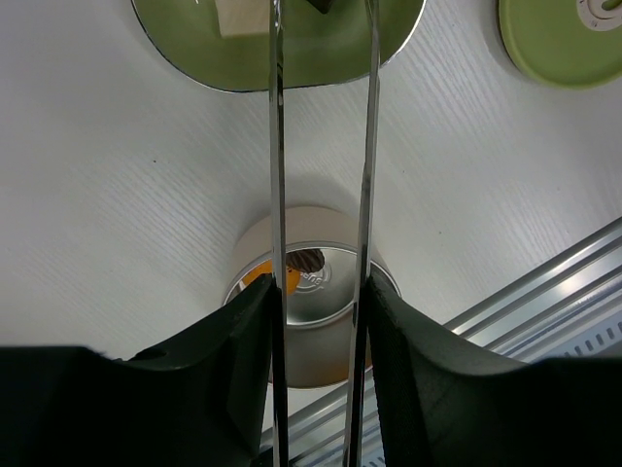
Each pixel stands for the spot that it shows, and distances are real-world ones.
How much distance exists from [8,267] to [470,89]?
34.1cm

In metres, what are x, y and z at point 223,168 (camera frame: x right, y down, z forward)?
(-0.062, -0.043, 0.251)

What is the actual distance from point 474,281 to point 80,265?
309 millimetres

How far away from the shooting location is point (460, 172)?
27.1cm

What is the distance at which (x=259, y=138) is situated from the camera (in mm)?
245

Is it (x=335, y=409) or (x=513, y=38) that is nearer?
(x=513, y=38)

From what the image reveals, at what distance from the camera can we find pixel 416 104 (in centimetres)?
24.6

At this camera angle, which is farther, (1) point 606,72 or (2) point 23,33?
(1) point 606,72

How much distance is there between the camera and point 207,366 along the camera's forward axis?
0.066 m

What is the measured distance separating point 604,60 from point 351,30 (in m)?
0.163

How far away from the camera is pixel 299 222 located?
0.242 meters

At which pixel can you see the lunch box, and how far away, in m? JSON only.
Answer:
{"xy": [313, 350], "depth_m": 0.291}

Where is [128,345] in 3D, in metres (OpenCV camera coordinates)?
(-0.155, 0.092, 0.311)

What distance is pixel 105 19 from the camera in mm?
206

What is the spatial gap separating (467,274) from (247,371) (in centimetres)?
26.2

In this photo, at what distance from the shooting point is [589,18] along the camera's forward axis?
0.225m

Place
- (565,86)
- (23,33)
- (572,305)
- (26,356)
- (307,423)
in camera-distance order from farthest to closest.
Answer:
(307,423) > (572,305) > (565,86) > (23,33) > (26,356)

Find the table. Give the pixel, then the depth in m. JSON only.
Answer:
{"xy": [117, 195], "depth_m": 0.252}

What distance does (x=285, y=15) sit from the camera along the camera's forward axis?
207 millimetres
